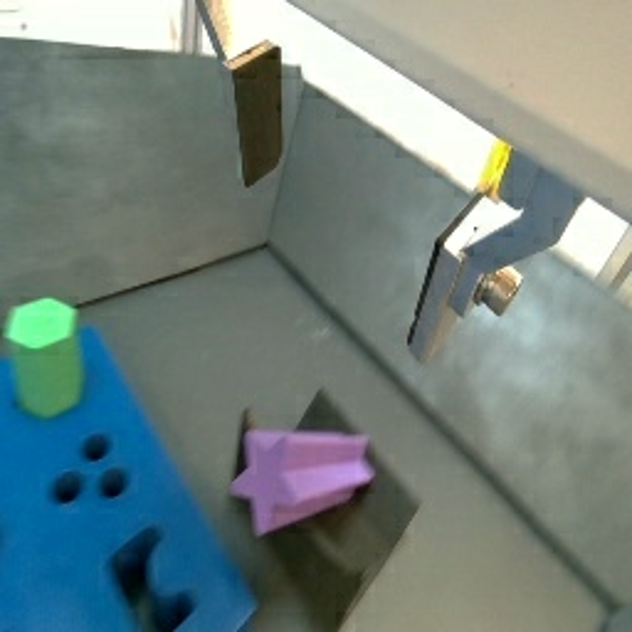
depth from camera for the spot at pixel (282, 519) approx. 0.23 m
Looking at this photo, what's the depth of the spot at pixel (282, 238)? approx. 0.57 m
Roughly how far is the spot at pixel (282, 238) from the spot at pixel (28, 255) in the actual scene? approx. 0.31 m
